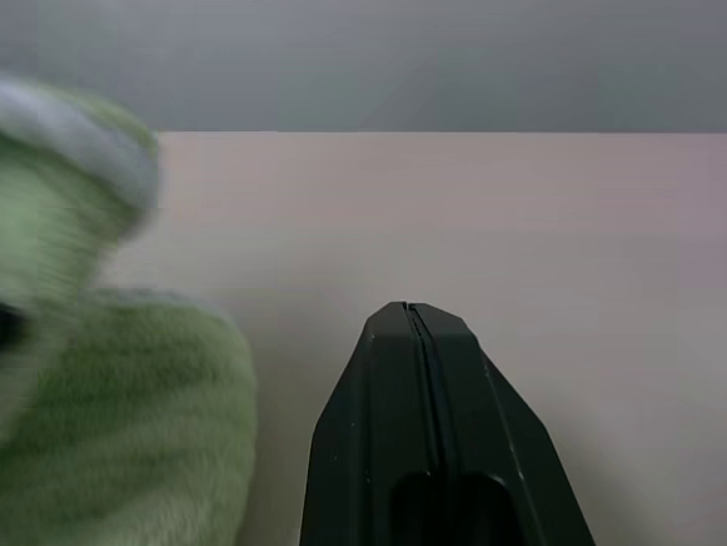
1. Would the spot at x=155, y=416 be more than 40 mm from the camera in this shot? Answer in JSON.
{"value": true}
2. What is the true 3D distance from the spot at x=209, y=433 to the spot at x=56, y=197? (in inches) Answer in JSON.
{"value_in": 2.2}
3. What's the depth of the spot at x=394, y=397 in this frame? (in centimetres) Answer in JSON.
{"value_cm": 6.4}
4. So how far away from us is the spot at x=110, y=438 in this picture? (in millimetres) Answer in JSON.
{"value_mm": 98}
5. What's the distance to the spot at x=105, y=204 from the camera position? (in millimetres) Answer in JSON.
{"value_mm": 80}
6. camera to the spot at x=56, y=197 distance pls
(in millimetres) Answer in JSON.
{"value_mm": 78}
